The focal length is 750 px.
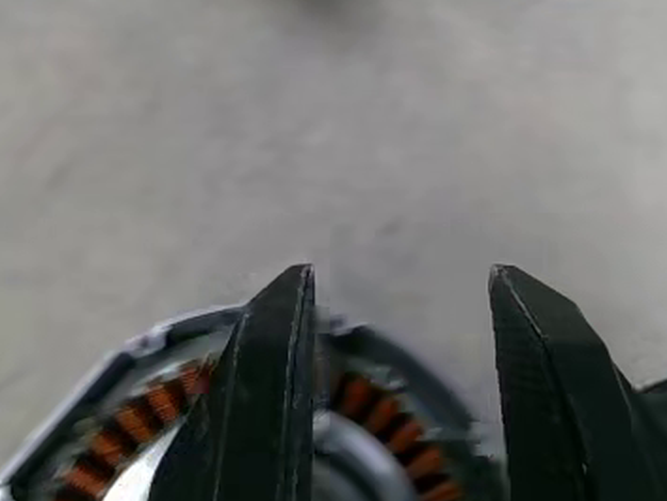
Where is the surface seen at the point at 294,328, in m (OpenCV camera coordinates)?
(-0.004, 0.009, 0.084)

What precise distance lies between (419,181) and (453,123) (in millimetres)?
19

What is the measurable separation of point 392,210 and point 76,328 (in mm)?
70

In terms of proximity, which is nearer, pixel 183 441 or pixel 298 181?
pixel 183 441

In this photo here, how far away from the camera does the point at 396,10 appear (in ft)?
0.590

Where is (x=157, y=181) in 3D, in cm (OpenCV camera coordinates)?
(-3.6, -1.4, 15.1)

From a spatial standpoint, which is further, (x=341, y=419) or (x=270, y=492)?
(x=341, y=419)

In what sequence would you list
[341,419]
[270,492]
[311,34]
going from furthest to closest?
[311,34] > [341,419] > [270,492]

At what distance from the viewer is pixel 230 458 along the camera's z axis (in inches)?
2.69

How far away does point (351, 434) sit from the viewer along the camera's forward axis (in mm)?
125

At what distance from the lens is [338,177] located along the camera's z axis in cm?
16.2

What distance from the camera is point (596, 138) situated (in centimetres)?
18.4

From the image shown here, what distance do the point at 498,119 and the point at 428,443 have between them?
8.5 centimetres

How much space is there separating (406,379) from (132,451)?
0.047 m

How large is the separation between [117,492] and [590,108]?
0.141 meters

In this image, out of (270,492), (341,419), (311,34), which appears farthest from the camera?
(311,34)

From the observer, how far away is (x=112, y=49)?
15.7cm

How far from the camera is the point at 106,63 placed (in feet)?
0.511

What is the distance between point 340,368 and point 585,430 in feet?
0.205

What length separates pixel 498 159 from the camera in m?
0.174

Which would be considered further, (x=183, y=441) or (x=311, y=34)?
(x=311, y=34)

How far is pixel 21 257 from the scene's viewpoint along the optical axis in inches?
5.49

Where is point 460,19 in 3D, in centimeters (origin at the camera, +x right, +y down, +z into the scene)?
(3.2, -5.9, 18.4)
